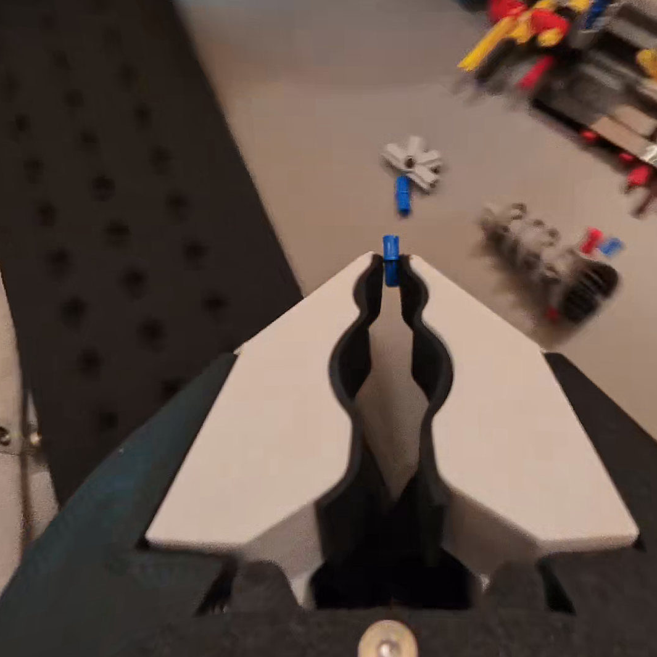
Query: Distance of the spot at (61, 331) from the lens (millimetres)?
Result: 189 millimetres
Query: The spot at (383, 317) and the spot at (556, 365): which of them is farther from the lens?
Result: the spot at (383, 317)
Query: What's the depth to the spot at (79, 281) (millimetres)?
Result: 192 millimetres
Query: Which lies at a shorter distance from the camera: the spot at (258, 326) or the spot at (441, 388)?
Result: the spot at (441, 388)
